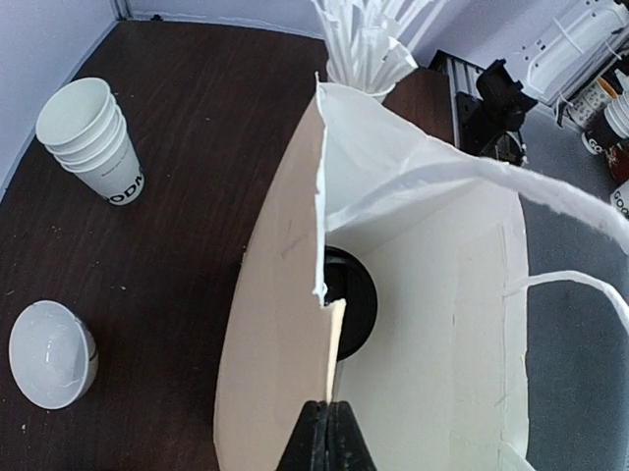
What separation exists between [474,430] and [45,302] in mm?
407

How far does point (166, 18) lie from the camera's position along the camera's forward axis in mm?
565

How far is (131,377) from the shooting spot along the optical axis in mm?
317

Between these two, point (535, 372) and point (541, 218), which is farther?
point (541, 218)

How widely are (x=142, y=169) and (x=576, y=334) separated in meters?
0.705

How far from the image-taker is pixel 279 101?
1.552ft

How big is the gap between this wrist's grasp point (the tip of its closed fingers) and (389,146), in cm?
13.9

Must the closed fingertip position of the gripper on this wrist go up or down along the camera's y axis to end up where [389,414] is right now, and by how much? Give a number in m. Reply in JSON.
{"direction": "down", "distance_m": 0.073}

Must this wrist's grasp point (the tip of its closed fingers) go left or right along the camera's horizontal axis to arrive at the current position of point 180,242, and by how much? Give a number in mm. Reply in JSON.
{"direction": "left", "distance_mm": 176}

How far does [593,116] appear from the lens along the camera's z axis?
1.801 feet

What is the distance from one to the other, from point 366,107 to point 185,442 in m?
0.370

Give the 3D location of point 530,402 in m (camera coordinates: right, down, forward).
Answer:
(0.294, 0.224, 0.371)

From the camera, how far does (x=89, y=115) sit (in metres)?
0.269

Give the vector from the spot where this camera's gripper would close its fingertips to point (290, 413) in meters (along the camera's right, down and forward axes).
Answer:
(-0.013, 0.006, 0.012)

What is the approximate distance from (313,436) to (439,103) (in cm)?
58.6

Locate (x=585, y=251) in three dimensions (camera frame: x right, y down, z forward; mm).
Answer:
(479, 11, 475)

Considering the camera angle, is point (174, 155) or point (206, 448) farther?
point (174, 155)

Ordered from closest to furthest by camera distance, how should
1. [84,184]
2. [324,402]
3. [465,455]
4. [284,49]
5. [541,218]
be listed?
[324,402] < [465,455] < [84,184] < [541,218] < [284,49]

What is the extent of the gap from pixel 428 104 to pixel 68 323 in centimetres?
62.1

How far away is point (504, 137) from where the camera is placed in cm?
51.8

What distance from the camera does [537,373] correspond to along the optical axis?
388 millimetres

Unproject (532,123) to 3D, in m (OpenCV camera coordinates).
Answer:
(0.434, -0.254, 0.562)

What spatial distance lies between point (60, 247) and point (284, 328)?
40.6 centimetres

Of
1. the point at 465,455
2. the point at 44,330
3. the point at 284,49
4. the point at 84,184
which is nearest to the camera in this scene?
the point at 465,455

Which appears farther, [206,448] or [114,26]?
[114,26]

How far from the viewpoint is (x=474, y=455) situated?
0.157 m

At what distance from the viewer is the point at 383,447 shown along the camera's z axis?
211 mm
